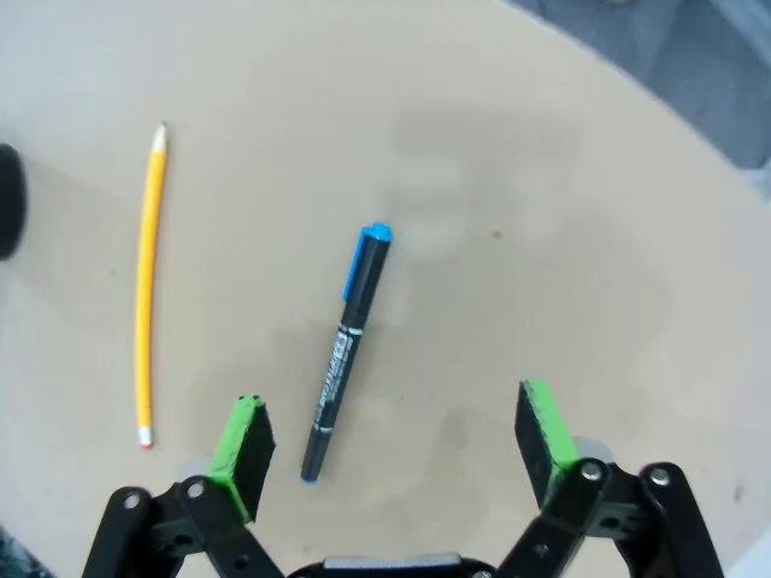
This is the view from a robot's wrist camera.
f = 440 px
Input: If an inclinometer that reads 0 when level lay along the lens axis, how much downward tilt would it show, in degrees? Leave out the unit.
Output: 77
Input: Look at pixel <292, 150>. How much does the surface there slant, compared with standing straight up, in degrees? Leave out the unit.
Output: 90
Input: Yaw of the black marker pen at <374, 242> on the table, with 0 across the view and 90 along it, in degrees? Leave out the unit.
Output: 73
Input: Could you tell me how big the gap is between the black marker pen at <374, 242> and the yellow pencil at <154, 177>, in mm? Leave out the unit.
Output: 93
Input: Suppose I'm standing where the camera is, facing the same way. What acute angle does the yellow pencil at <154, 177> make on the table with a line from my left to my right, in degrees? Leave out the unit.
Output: 79
